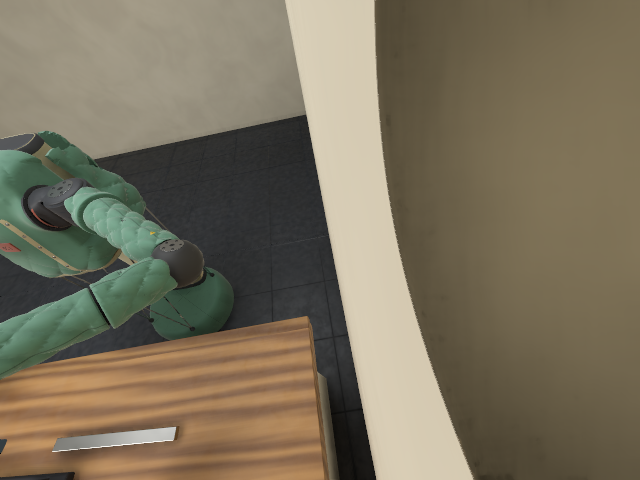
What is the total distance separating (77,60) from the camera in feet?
7.87

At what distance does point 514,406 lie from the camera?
139mm

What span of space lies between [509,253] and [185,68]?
3391mm

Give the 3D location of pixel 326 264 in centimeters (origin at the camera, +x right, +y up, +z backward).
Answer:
(5.0, -19.0, -190.2)

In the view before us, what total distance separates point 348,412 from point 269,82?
3.17m

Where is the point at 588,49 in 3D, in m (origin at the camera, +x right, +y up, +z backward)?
(0.079, 0.056, -0.072)

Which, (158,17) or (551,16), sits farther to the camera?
(158,17)

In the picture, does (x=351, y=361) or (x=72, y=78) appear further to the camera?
(x=72, y=78)

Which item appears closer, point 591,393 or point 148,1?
point 591,393

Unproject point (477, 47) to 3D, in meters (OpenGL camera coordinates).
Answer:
(0.074, 0.090, -0.115)

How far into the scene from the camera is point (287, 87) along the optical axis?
2.85 meters

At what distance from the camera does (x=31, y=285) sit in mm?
2194

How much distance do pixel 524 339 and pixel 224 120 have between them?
3560 millimetres

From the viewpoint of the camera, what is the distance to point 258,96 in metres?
2.89

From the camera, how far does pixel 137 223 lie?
64.5 cm

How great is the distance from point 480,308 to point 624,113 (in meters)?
0.12

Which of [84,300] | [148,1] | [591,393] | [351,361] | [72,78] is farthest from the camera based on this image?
[72,78]

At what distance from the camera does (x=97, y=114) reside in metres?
2.81

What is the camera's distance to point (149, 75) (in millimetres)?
2577

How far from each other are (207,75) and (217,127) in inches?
23.30

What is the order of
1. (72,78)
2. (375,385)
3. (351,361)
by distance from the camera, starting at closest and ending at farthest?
(375,385), (351,361), (72,78)

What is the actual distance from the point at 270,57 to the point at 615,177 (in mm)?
3219

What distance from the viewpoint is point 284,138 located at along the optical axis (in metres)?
2.91
